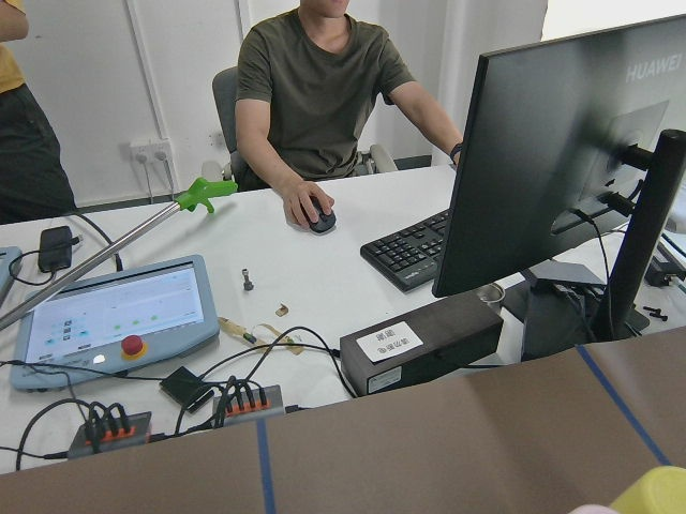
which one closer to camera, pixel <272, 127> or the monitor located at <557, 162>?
The monitor located at <557, 162>.

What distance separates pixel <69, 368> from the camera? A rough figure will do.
70 centimetres.

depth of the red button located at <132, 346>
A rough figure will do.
71 centimetres.

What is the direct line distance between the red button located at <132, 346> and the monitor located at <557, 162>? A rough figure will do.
62 centimetres.

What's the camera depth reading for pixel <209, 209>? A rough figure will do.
106 centimetres.

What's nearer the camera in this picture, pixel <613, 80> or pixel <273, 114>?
Pixel <613, 80>.

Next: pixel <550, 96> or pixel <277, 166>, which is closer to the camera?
Pixel <550, 96>.

